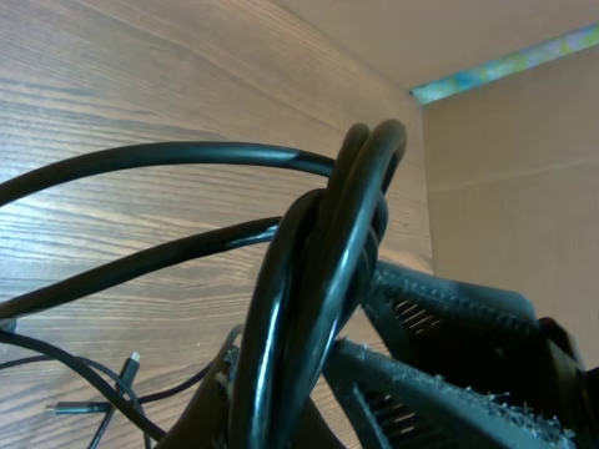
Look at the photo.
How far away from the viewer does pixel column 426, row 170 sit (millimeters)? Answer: 968 millimetres
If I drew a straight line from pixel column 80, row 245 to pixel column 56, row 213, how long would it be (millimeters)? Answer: 36 millimetres
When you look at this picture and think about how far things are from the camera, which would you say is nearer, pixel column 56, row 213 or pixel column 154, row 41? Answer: Pixel column 56, row 213
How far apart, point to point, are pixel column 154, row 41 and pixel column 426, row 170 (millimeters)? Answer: 690 millimetres
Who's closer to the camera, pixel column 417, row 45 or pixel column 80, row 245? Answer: Pixel column 80, row 245
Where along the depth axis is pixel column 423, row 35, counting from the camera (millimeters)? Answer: 753 millimetres
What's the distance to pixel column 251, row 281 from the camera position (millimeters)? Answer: 529 millimetres
